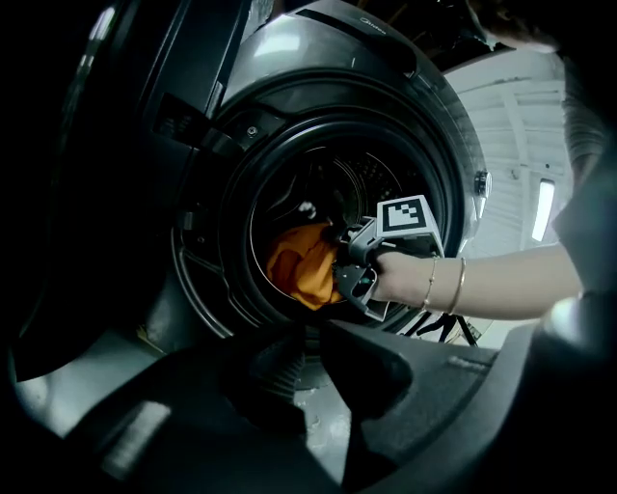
Between the point at <439, 206> and the washing machine at <290, 126>, the one that comes first in depth is the washing machine at <290, 126>.
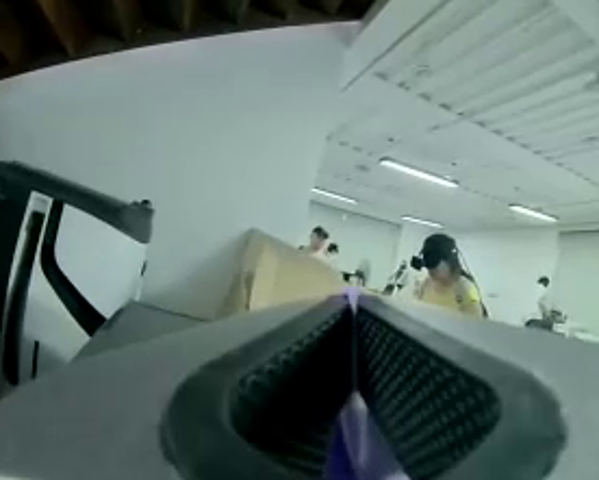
Between the point at <391, 155> and the point at <474, 122>, the one that comes first in depth is the point at <474, 122>.
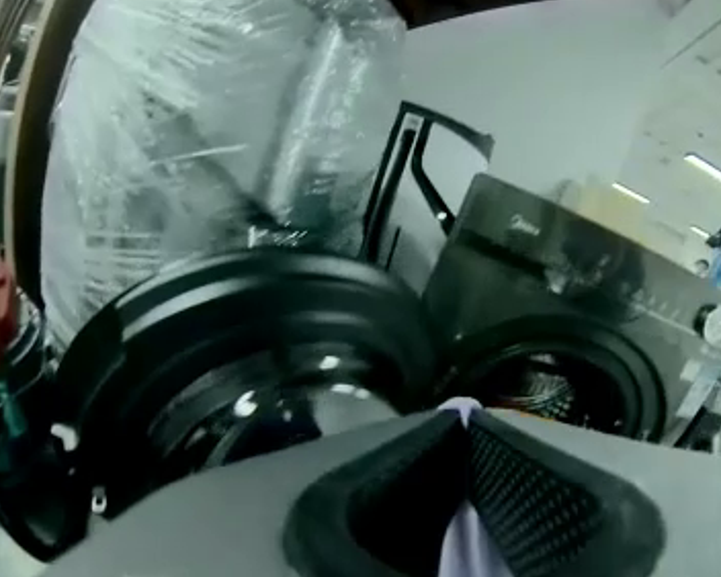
Between the point at <498, 160> and the point at <244, 46>, the one that comes first in depth is the point at <244, 46>.
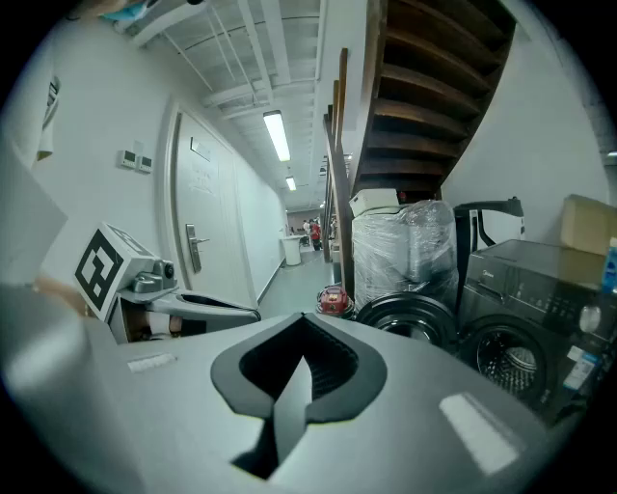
Between the point at <239, 281> and the point at <224, 269>, the one that comes first in depth is the point at <224, 269>.
